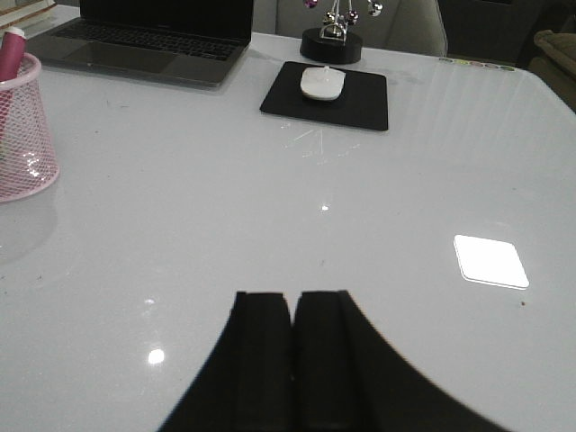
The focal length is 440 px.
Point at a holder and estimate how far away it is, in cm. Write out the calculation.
Location: (29, 166)
Endpoints: (29, 54), (29, 195)
Size in the image = 195 - 54 = 141 px
Actual size ≈ 11.6 cm
Depth = focal length × actual size / size in the image = 440 × 11.6 / 141 = 36.2 cm
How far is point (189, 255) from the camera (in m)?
0.338
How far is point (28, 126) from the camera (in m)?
0.355
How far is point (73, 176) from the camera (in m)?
0.406
